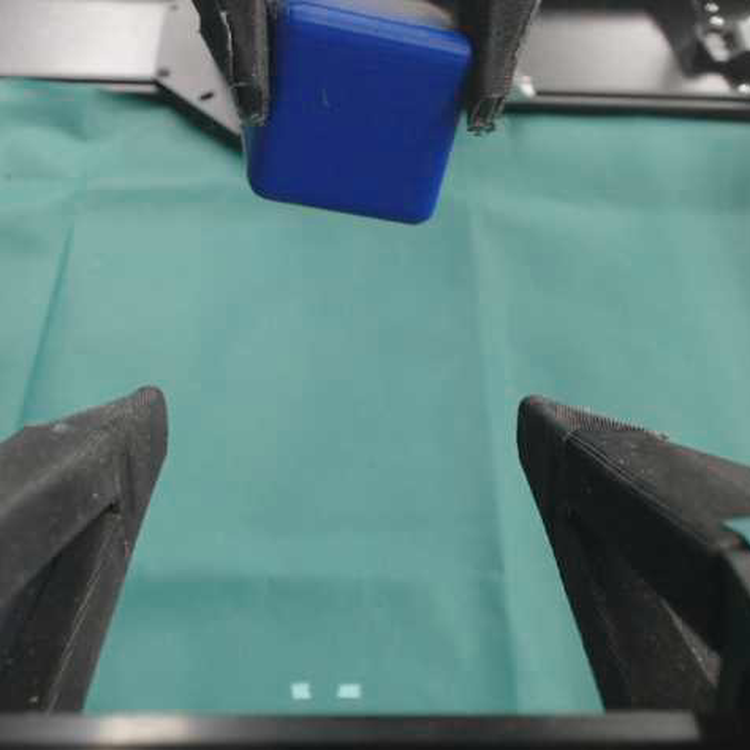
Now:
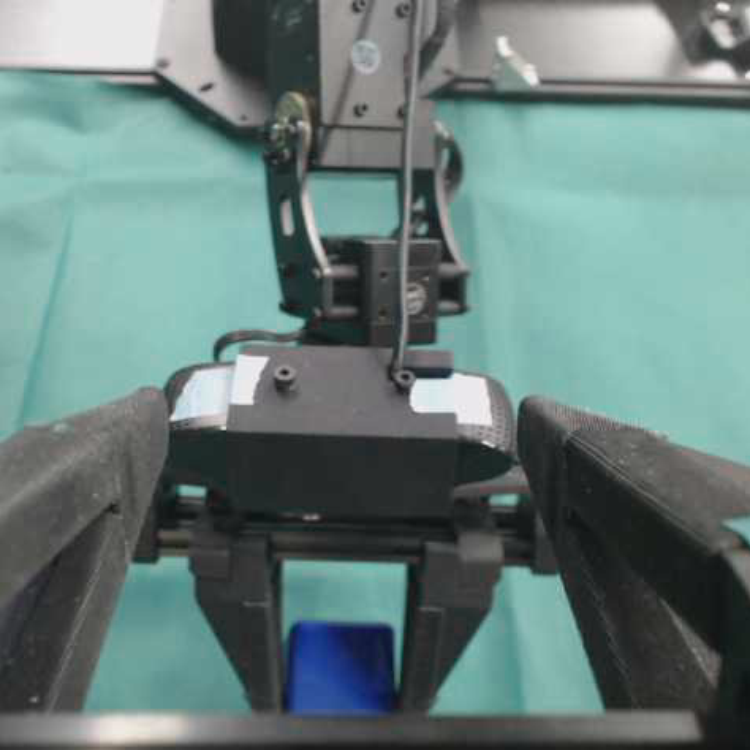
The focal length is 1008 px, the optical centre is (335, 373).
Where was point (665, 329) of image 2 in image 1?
[659, 337]
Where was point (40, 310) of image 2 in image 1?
[40, 314]
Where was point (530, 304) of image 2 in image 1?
[526, 311]
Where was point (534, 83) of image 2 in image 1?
[530, 94]
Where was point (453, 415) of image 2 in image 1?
moved
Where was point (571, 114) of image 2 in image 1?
[567, 125]
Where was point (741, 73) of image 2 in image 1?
[734, 86]
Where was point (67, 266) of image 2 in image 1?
[67, 271]
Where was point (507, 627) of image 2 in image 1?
[503, 628]
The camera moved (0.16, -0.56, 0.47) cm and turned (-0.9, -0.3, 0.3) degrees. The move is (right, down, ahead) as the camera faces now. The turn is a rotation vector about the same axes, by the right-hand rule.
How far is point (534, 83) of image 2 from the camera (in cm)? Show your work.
Same point in image 1: (530, 94)
Lens distortion: small
With the camera's turn undone = (530, 94) rotated by (0.9, 0.3, -0.3) degrees = (535, 76)
Shift in y = 76 - 83 = -7 px, too small to triangulate
Depth ≈ 65.6 cm
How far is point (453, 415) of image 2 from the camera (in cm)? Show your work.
Same point in image 1: it moved, so can't triangulate
Depth ≈ 24.7 cm
